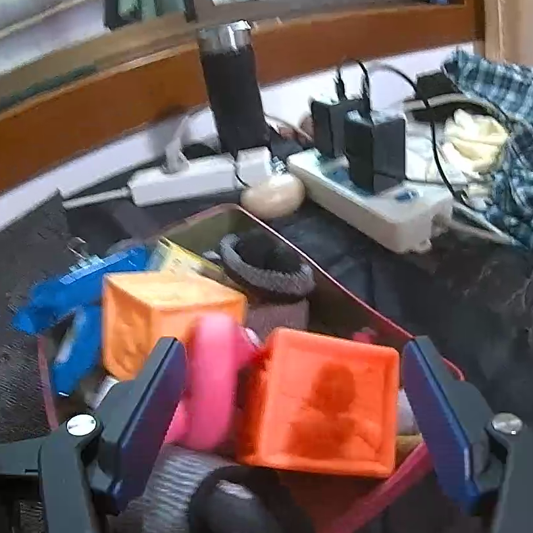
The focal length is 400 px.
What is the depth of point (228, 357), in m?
0.157
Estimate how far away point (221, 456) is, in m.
0.145
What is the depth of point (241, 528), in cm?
10.7
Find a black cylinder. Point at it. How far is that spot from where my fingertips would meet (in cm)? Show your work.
Where the fingertips would meet: pixel (295, 350), depth: about 12.9 cm
Black cylinder: pixel (229, 62), depth: about 46.3 cm
Ahead = object depth - fingertip depth = 46.3 - 12.9 = 33.4 cm
Right of the fingertips: about -7.9 cm
Down from the fingertips: about -25.5 cm
Distance = sqrt(ahead^2 + right^2 + down^2) = sqrt(33.4^2 + (-7.9)^2 + (-25.5)^2) = 42.8 cm
